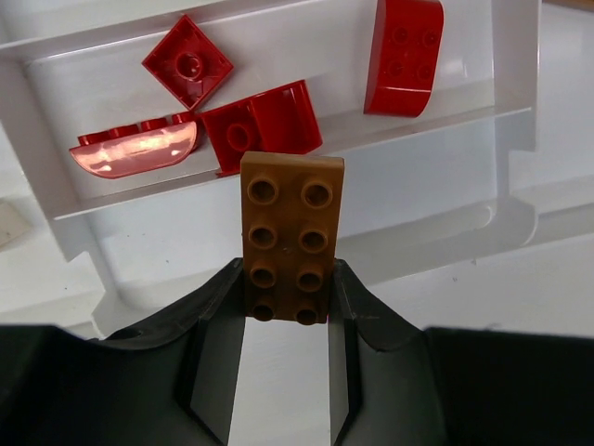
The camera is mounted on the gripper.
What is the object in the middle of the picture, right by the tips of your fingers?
A brown toy building brick
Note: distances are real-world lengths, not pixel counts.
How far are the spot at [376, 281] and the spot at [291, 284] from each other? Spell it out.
fourteen centimetres
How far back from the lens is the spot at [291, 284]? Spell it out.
thirteen centimetres
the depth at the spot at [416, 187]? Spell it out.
twenty-three centimetres
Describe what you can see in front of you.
My two black gripper fingers are at the bottom of the view, with a brown studded toy brick between their tips. Beyond it is a white tray or box holding several red toy bricks of different shapes. The surface around the tray is also pale.
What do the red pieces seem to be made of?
Shiny hard plastic
